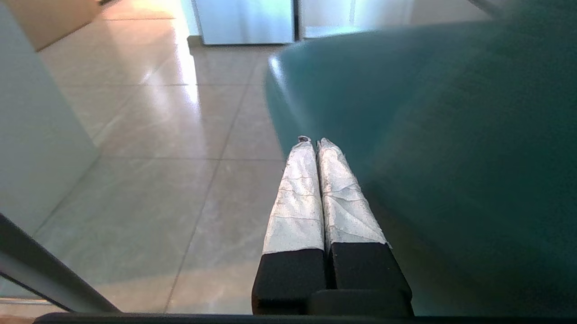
Query: Give the depth of the spot at pixel <225, 44> relative to the camera. I need it in feet. Number only.
Result: 6.5
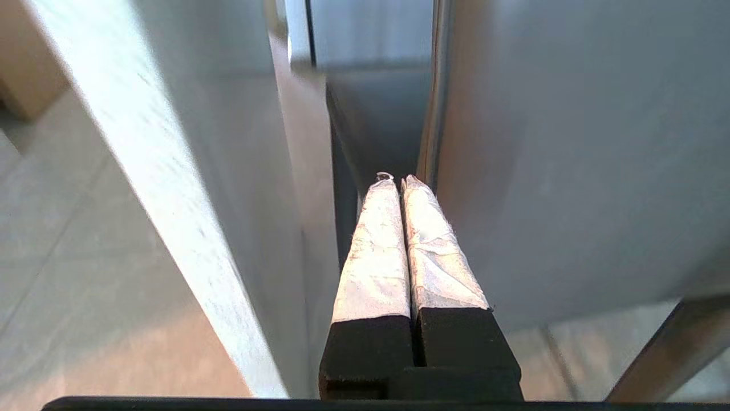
Query: Give the depth of the spot at pixel <68, 222> relative to the camera. I need it in feet. Number only.
Result: 3.7
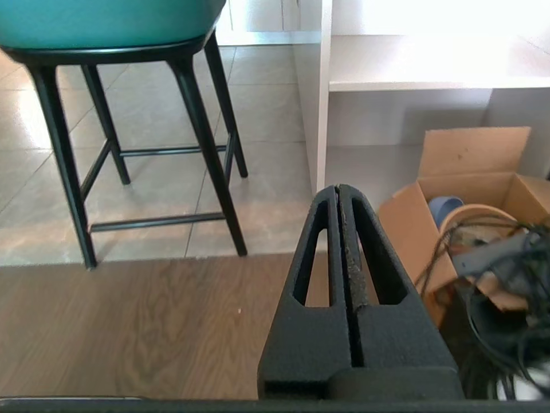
Query: Give the depth of the spot at pixel <66, 132> relative to the camera. I need it in feet. Number only.
Result: 2.7
